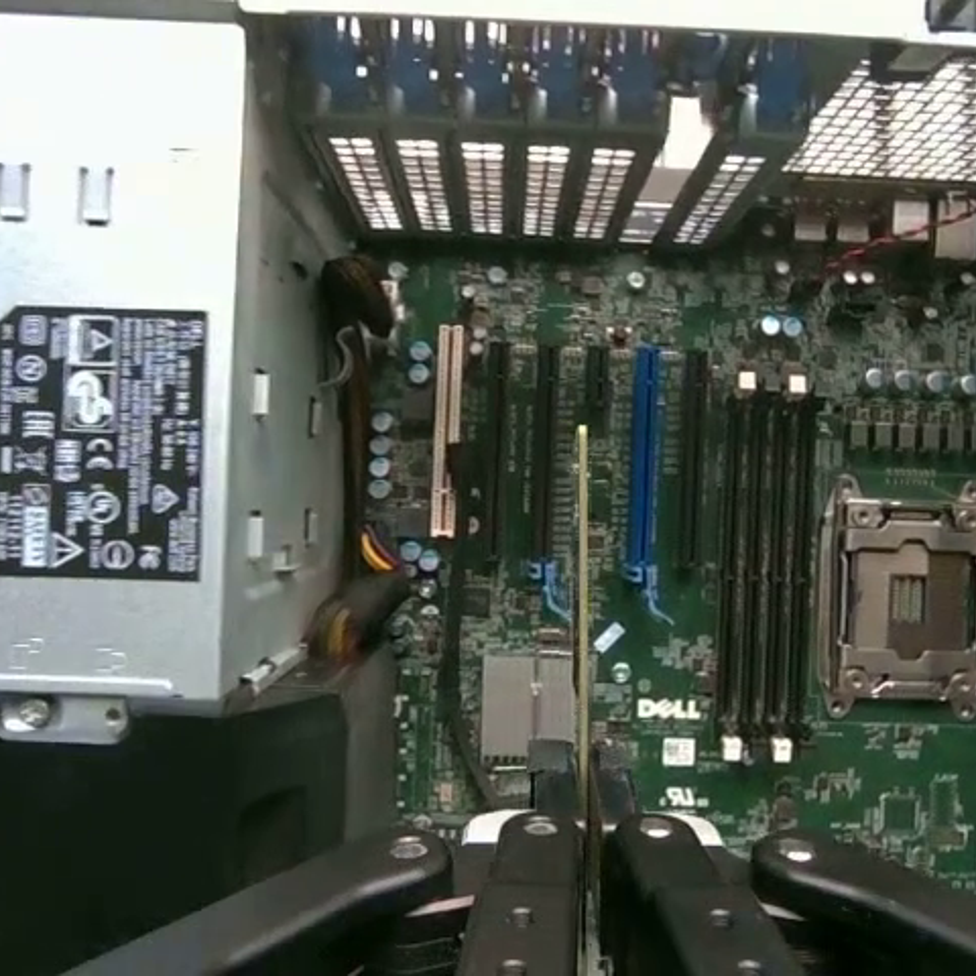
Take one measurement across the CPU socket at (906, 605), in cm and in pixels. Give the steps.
Physical span ≈ 8.3 cm
Endpoints: (906, 501), (906, 698)
Span in pixels = 698 - 501 = 197 px
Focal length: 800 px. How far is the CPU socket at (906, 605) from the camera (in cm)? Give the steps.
Depth = focal length * physical span / span in pixels = 800 * 8.3 / 197 = 33.7 cm
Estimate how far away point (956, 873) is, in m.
0.340
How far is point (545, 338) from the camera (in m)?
0.338
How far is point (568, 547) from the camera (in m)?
0.338
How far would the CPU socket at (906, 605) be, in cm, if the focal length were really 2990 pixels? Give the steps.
Depth = focal length * physical span / span in pixels = 2990 * 8.3 / 197 = 126.0 cm
